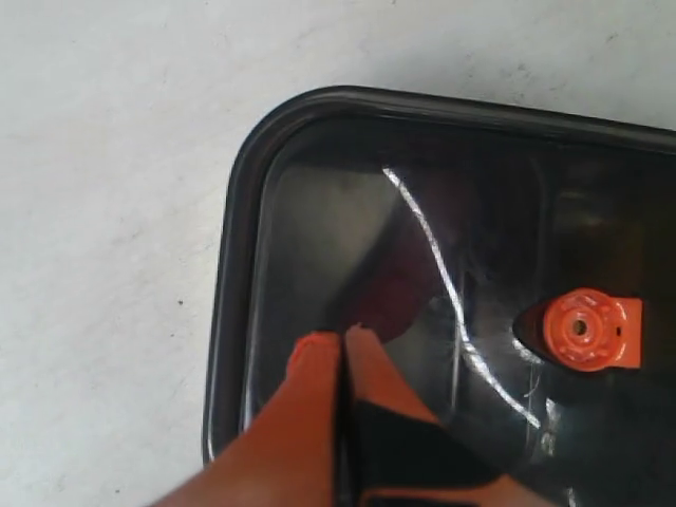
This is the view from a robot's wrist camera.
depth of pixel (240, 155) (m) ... 0.17
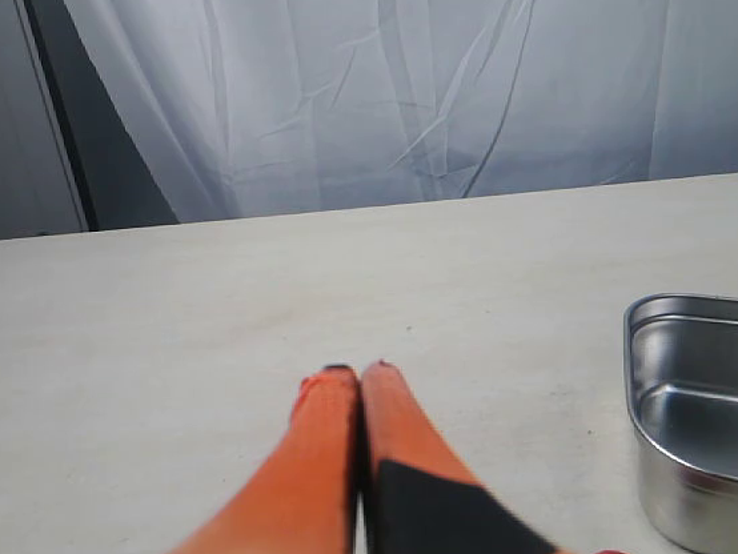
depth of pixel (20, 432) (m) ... 0.43
